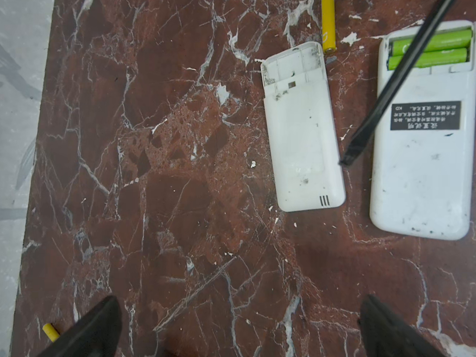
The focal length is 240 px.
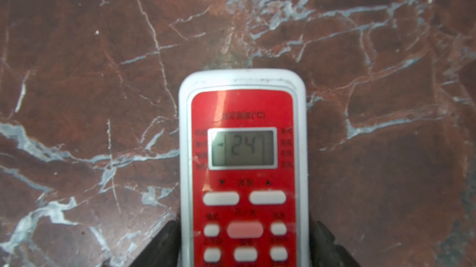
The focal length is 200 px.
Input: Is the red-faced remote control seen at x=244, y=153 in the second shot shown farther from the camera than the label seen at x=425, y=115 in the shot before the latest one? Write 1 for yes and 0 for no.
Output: 0
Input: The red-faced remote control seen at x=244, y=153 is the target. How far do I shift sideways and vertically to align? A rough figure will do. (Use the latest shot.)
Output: 0.00 meters right / 0.04 meters up
